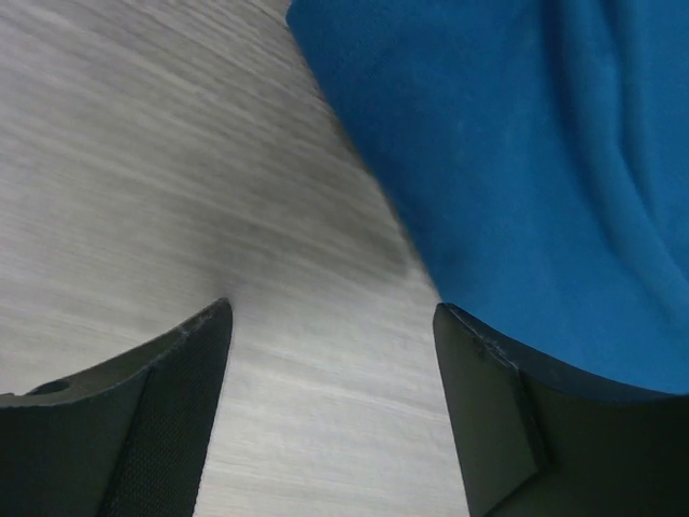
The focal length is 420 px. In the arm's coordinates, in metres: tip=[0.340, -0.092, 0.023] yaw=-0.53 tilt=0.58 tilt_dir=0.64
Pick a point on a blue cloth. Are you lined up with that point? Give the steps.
Blue cloth: at (520, 126)
Spot straight below the gripper: (328, 297)
Offset right in the picture ≈ 0.070 m
Offset up in the picture ≈ 0.062 m
Picture right, in the arm's axes = (cos(yaw), sin(yaw)) = (cos(-0.53), sin(-0.53)) = (0.863, -0.506)
Picture up, in the arm's axes = (-sin(yaw), cos(yaw)) = (0.506, 0.863)
Move = offset right · picture right + offset up · picture up = 0.070 · (0.863, -0.506) + 0.062 · (0.506, 0.863) = (0.092, 0.018) m
Target = tip + move = (0.340, -0.092) + (0.092, 0.018) = (0.432, -0.074) m
Length of the move = √(0.092² + 0.018²) = 0.094 m
Lined up (within 0.02 m)? 0.094 ≥ 0.02, so no
